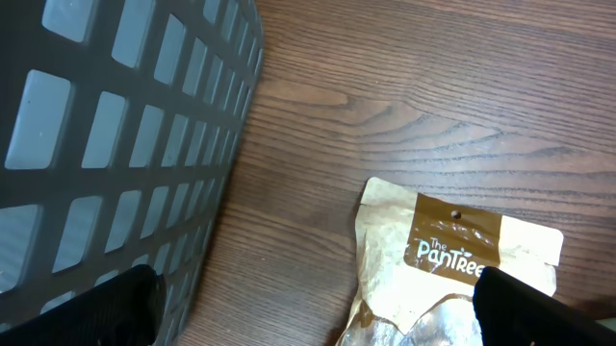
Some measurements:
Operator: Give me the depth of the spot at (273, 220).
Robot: About 29.1 centimetres.
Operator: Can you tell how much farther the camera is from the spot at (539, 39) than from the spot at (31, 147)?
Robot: About 16.7 centimetres.
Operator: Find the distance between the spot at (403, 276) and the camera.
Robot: About 24.2 centimetres.
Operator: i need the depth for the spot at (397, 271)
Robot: About 24.3 centimetres.
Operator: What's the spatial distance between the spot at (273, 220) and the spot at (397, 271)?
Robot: About 11.7 centimetres.
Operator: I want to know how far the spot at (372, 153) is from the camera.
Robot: About 27.7 centimetres.
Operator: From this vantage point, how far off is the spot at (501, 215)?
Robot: About 25.8 centimetres.
